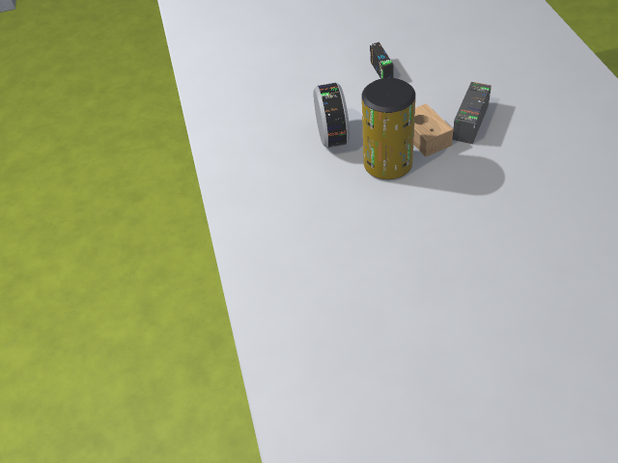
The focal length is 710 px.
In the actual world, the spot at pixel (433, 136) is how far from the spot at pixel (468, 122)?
5 centimetres.
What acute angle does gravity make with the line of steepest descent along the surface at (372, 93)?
90 degrees.
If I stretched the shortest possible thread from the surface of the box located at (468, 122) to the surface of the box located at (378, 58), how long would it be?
12 centimetres.
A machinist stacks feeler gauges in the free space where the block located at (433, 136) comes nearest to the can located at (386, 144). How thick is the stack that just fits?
2 centimetres.
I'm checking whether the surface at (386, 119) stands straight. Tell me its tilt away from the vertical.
0 degrees.
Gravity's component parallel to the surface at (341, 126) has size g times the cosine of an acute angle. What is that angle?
16 degrees.
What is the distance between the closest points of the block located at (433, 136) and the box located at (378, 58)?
10 centimetres.
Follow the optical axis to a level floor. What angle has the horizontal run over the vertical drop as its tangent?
41 degrees.
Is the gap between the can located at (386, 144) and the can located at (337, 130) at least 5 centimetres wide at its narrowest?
No.
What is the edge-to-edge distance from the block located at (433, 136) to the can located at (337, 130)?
8 centimetres.
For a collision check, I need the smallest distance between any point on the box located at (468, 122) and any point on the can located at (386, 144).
7 centimetres.
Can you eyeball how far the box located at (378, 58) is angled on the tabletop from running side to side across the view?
74 degrees.
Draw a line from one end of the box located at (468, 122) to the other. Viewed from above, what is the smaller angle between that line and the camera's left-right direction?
67 degrees.
